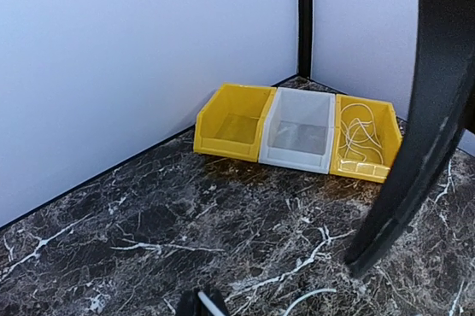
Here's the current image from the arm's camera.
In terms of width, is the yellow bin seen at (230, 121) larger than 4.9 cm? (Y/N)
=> Y
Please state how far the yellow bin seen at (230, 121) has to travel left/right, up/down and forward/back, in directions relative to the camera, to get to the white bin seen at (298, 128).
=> Right by 13.8 cm, down by 1.6 cm, back by 4.9 cm
